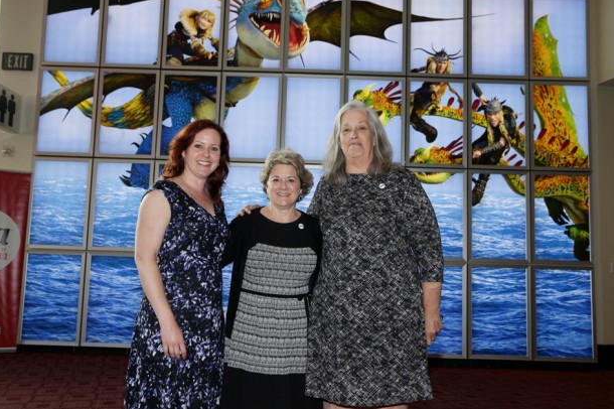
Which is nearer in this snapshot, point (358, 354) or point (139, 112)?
point (358, 354)

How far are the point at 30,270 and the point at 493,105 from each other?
230 inches

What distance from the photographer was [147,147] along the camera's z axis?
6.15 metres

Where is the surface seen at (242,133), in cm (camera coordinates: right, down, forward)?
(-78, -86, 618)

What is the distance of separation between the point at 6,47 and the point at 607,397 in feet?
24.4

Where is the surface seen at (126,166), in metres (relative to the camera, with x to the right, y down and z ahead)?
(-2.16, -0.45, 6.13)

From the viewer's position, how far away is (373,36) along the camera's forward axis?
6260 millimetres

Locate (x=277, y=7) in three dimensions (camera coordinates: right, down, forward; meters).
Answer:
(-0.36, -2.41, 6.26)

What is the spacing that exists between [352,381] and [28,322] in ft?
17.0

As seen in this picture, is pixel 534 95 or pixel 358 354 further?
pixel 534 95

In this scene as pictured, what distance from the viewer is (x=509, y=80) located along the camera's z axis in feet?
20.3

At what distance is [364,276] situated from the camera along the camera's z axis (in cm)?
210

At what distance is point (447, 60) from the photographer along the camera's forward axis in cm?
624

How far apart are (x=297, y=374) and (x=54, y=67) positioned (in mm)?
5610

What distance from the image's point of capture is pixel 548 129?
6.16 m

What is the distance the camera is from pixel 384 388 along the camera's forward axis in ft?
6.76

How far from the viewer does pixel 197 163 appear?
2.07m

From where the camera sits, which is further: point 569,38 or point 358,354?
point 569,38

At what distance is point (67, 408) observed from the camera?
3.69m

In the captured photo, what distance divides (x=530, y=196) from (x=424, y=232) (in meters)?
4.45

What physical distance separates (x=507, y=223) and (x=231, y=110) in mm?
3565
